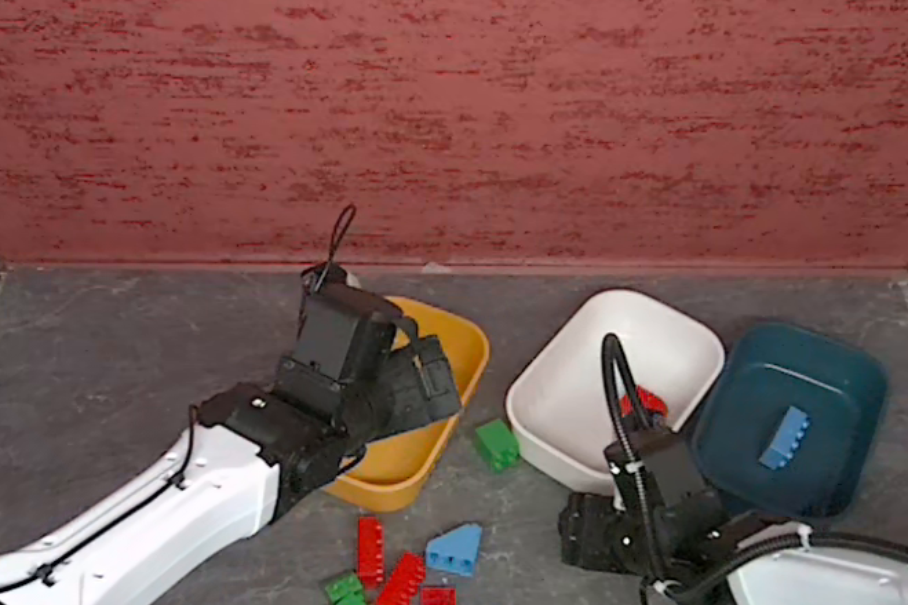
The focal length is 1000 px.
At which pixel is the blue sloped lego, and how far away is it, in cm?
(458, 551), 97.0 cm
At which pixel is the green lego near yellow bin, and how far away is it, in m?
(496, 443), 1.051 m
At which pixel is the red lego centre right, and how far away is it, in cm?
(440, 604), 94.6 cm
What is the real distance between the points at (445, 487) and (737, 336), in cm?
36.0
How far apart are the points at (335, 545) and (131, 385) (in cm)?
31.8
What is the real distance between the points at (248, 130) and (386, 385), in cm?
45.1
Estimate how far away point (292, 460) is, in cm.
62.0
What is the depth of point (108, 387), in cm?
112.9
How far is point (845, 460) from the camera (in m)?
1.053
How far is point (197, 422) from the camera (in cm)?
62.5
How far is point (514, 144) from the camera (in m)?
1.116
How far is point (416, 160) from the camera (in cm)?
113.8
